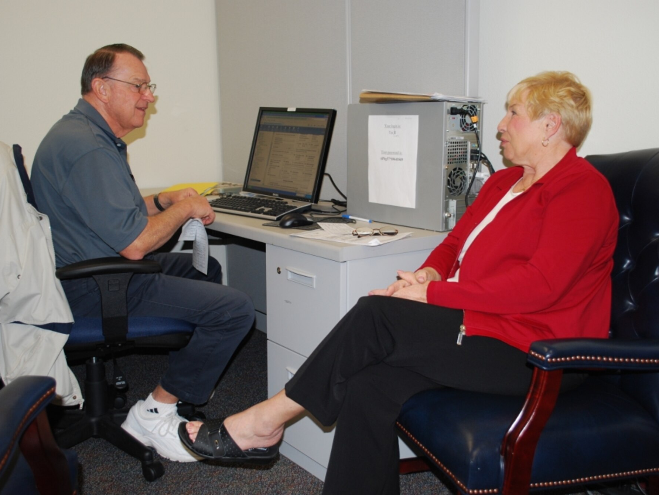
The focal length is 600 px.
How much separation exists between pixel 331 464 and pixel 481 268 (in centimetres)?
60

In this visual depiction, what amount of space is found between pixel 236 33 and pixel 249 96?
31 cm

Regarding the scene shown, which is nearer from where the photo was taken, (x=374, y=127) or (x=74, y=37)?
(x=374, y=127)

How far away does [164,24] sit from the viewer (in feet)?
9.33

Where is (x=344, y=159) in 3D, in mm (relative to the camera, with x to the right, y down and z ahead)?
(60, -354, 2392)

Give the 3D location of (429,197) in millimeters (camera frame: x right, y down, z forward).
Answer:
(305, -153, 1826)

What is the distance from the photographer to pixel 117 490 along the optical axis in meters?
1.76

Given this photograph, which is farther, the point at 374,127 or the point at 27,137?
the point at 27,137

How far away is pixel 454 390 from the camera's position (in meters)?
1.36

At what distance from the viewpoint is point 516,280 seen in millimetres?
1348

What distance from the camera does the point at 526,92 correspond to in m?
1.50

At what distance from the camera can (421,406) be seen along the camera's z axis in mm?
1328

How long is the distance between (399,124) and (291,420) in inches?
37.9

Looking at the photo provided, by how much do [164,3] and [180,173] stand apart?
0.80 meters

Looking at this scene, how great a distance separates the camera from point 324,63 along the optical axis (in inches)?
93.9

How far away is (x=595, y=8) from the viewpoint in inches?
65.5

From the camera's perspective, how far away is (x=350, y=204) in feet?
6.86

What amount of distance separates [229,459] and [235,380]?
922 mm

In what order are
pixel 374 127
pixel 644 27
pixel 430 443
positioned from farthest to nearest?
pixel 374 127
pixel 644 27
pixel 430 443

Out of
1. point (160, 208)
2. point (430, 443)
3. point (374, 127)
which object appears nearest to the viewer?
point (430, 443)

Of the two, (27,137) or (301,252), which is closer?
(301,252)

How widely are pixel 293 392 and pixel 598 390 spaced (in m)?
0.71

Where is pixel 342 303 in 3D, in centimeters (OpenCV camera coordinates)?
(4, 16, 165)
